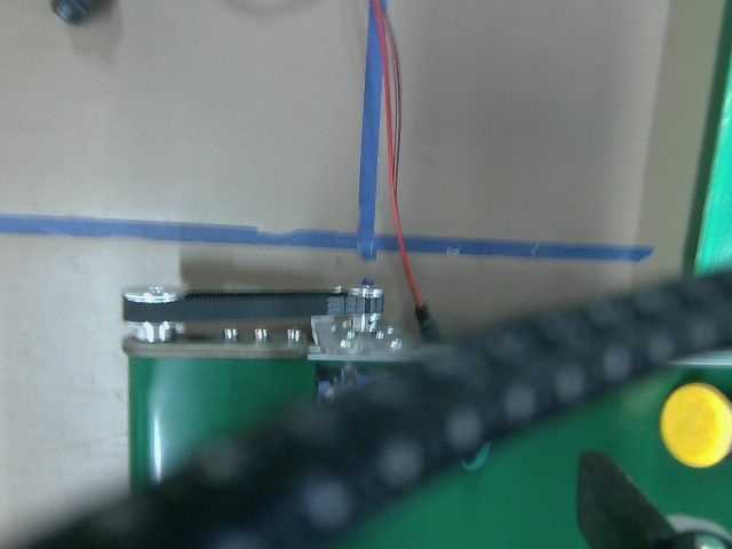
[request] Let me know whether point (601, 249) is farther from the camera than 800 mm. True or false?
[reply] False.
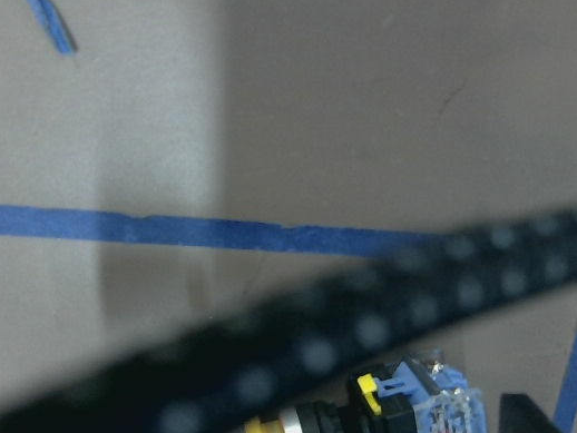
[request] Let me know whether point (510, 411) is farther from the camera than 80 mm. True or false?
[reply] True.
